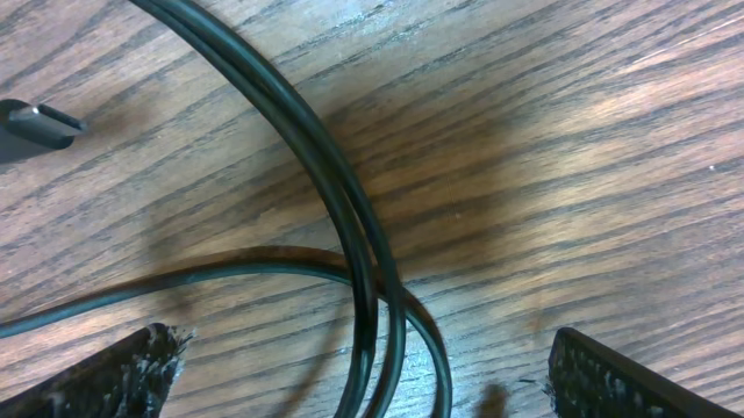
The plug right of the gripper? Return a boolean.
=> False
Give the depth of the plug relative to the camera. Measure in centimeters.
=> 8.3 cm
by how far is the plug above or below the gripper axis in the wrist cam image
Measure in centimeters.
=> 5.2 cm up
